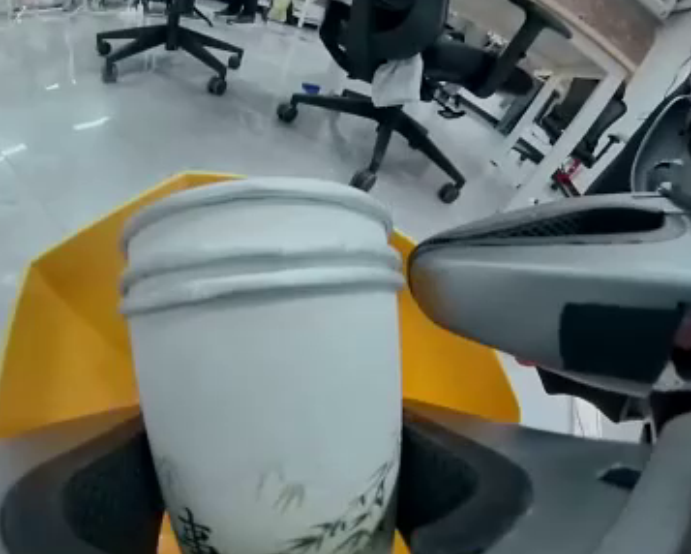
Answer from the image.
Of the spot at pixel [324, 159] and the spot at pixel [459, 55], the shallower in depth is the spot at pixel [459, 55].
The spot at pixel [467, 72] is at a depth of 25.9 inches.
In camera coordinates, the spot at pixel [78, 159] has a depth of 17.1 inches.
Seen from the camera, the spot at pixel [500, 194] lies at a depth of 59.3 inches.
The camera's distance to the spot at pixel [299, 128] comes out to 35.8 inches.
